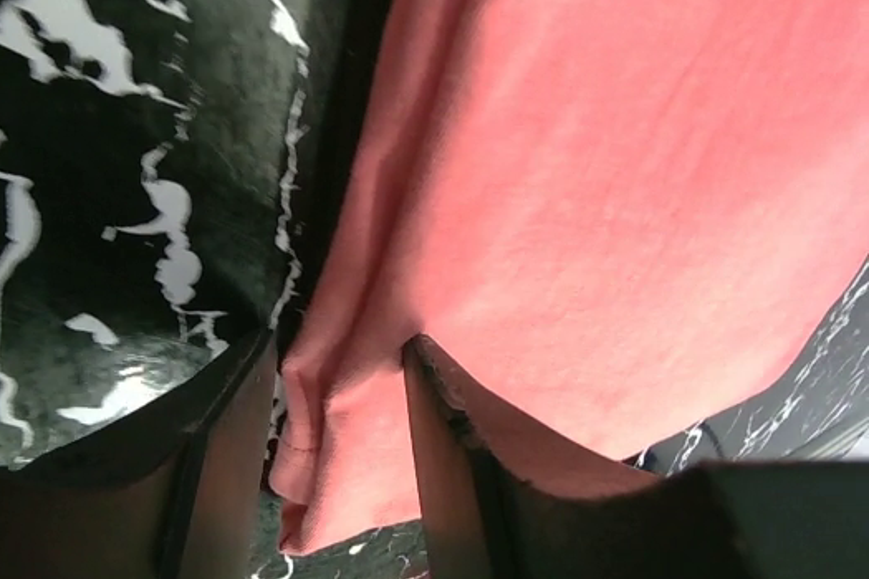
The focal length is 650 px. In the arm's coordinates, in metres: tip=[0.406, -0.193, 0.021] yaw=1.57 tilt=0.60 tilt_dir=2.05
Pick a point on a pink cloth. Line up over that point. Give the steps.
Pink cloth: pixel (609, 199)
Going straight down, the gripper lands at: (333, 347)
Offset right in the image ~ 0.064 m
Offset up in the image ~ 0.029 m
Image right, in the arm's axes = (cos(yaw), sin(yaw)) = (cos(1.57), sin(1.57)) = (0.001, 1.000)
Image up, in the arm's axes = (-sin(yaw), cos(yaw)) = (-1.000, 0.001)
Move = offset right * image right + offset up * image up = 0.064 * (0.001, 1.000) + 0.029 * (-1.000, 0.001) = (-0.029, 0.064) m
New position = tip + move = (0.406, -0.193) + (-0.029, 0.064) = (0.377, -0.129) m
Length of the move = sqrt((-0.029)**2 + 0.064**2) = 0.070 m
Already lined up (within 0.02 m)? 0.070 >= 0.02, so no
